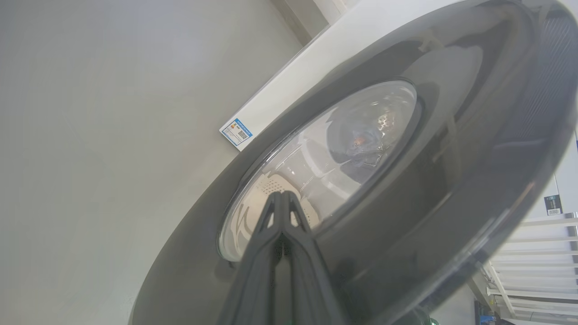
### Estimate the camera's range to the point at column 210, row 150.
It's roughly 68.4 centimetres from the lens.

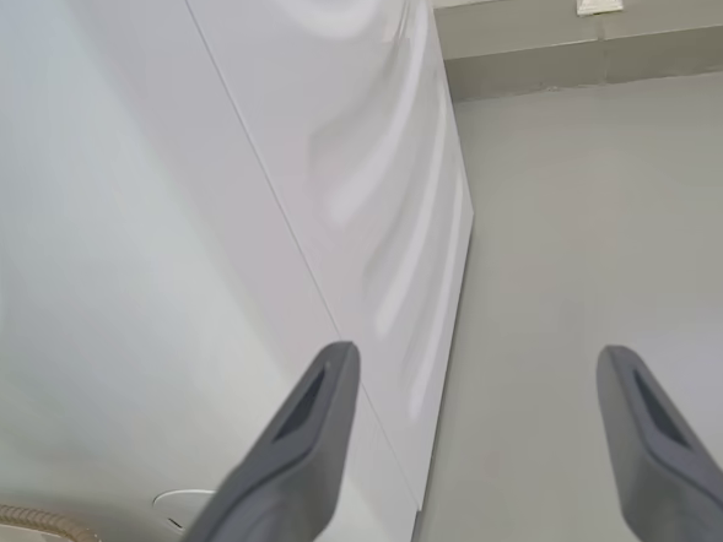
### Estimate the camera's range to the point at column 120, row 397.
It's roughly 31.8 centimetres from the lens.

